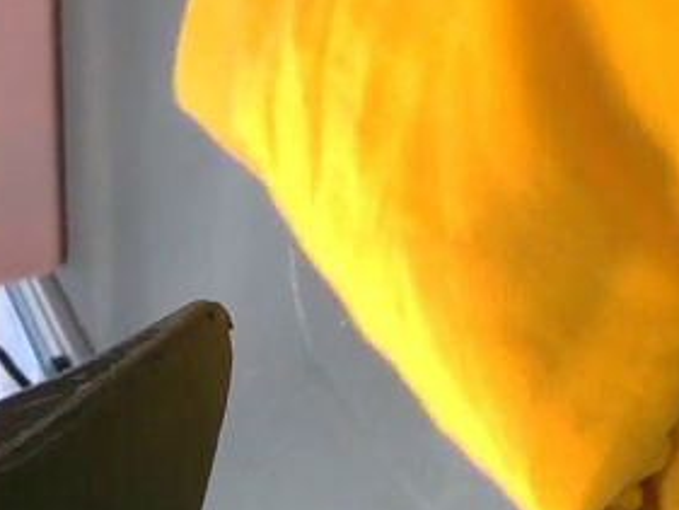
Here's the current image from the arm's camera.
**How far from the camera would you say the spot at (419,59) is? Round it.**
18 cm.

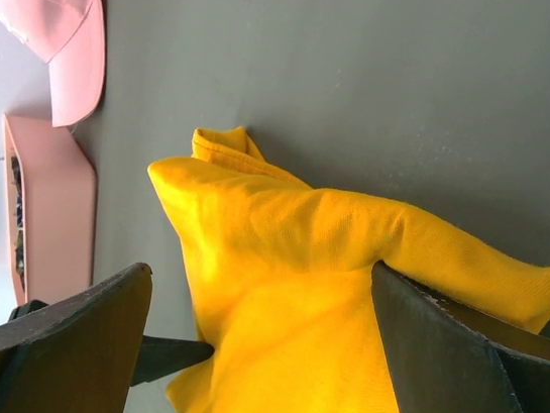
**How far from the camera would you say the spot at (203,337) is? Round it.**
26 cm.

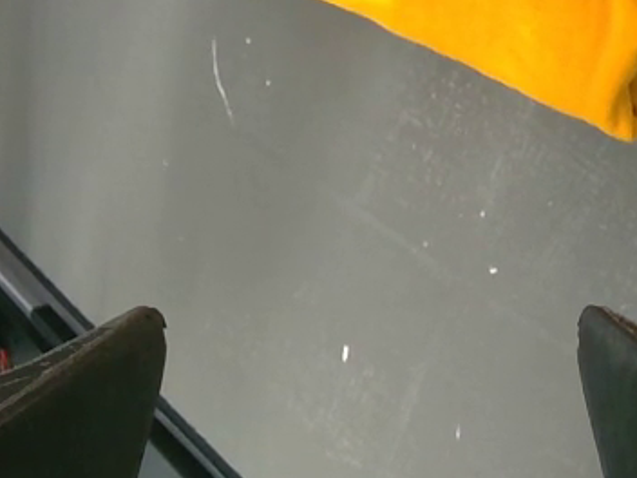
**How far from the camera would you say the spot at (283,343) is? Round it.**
34 cm.

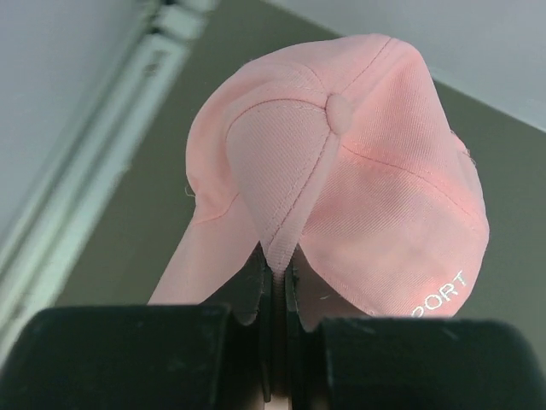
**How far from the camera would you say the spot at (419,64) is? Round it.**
17 cm.

